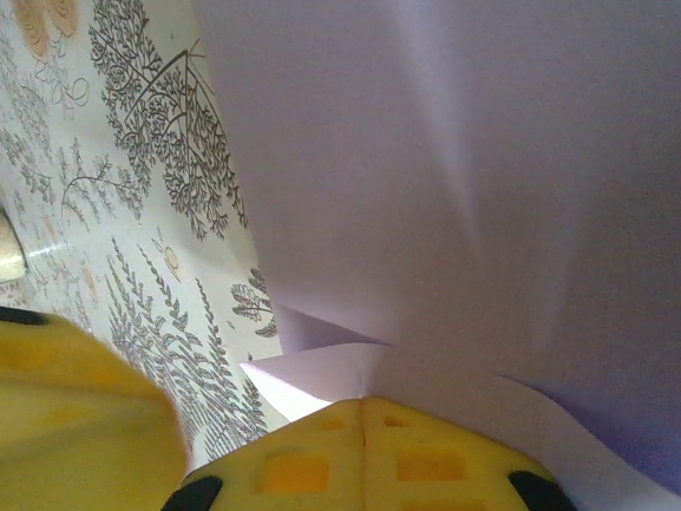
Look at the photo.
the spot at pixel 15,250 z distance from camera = 40.0 centimetres
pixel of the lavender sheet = 509,141
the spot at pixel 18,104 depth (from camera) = 23.5 centimetres
